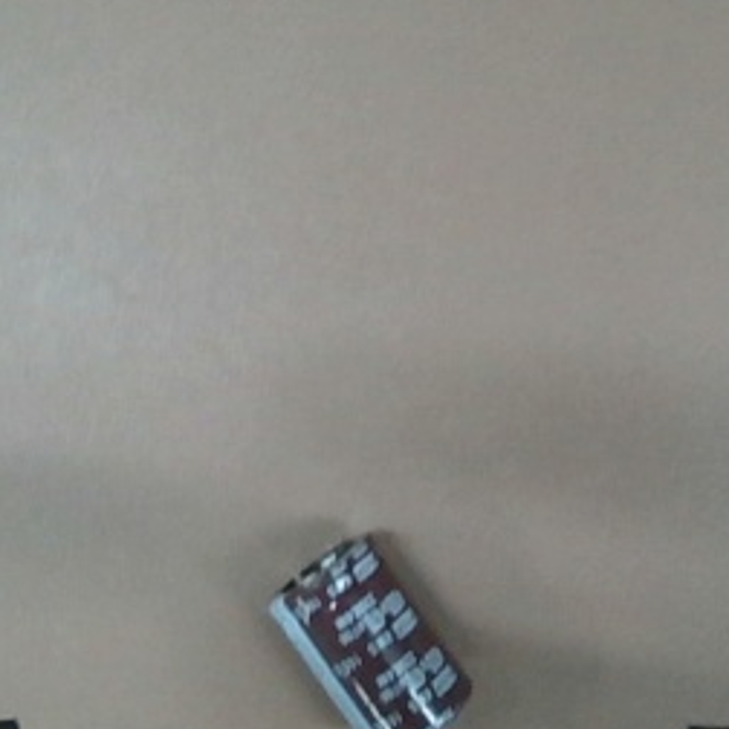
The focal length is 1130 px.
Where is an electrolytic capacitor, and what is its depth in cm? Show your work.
Pixel: (371, 649)
Edge pixels: (321, 687), (424, 613)
Size in the image = sqrt((424 - 321)**2 + (687 - 613)**2) = 127 px
Real size ~ 2.9 cm
Distance = focal length * real size / size in the image = 1130 * 2.9 / 127 = 25.8 cm
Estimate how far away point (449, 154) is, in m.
0.285
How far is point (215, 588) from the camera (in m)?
0.284
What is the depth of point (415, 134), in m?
0.284
